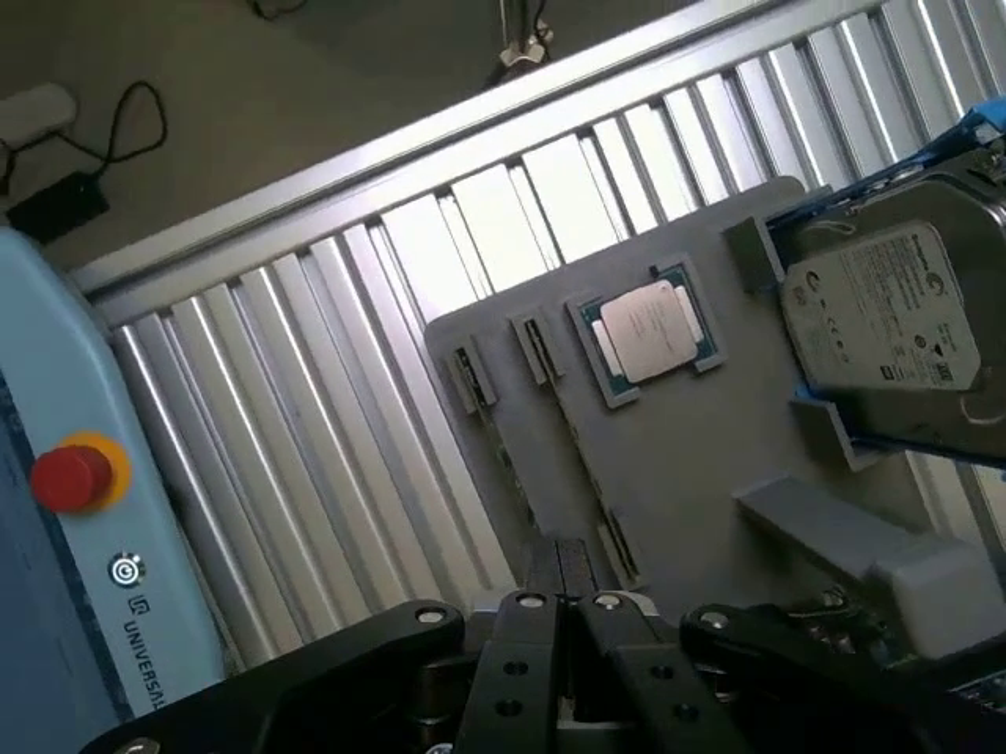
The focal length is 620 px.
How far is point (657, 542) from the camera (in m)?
0.32
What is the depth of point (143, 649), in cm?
29.2
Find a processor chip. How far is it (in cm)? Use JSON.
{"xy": [648, 332], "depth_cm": 30.1}
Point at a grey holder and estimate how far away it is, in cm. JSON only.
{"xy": [693, 473], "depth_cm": 31.7}
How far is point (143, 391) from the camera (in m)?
0.33
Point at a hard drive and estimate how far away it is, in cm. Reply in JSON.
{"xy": [888, 316], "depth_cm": 22.9}
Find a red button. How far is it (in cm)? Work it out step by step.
Location: (71, 473)
Endpoints: (71, 446), (71, 511)
Size in pixels = 511 - 446 = 65 px
True size ≈ 2.8 cm
Distance from the camera = focal length × true size / size in pixels = 620 × 2.8 / 65 = 26.7 cm
